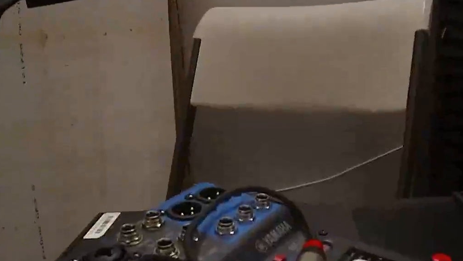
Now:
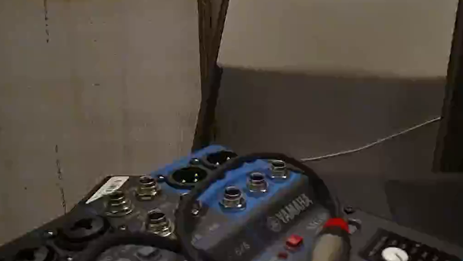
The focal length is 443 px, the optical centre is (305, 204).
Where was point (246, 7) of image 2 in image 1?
[217, 49]
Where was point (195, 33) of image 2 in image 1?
[168, 74]
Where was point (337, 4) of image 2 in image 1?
[303, 45]
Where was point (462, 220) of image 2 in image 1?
[419, 239]
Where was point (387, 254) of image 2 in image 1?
out of view
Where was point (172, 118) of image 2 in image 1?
[147, 155]
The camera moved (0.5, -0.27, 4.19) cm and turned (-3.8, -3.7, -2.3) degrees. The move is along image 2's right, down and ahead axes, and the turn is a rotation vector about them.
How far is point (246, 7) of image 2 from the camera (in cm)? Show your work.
Match in image 1: (217, 49)
Lens distortion: small
Corrected for the turn = (217, 49) rotated by (3.8, 3.7, 2.3) degrees = (251, 14)
Disparity in y = 14 - 7 = 7 px, too small to triangulate
Depth ≈ 83.4 cm
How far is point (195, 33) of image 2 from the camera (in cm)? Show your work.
Match in image 1: (168, 74)
Lens distortion: small
Corrected for the turn = (168, 74) rotated by (3.8, 3.7, 2.3) degrees = (202, 39)
Disparity in x = 202 - 195 = 7 px, too small to triangulate
Depth ≈ 90.6 cm
